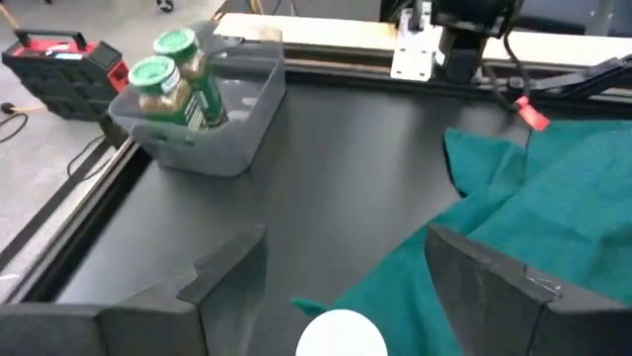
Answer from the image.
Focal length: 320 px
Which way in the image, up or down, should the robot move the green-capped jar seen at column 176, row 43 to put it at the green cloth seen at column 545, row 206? down
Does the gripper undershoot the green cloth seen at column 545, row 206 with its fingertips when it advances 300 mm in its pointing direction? no
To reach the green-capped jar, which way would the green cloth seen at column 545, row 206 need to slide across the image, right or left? left
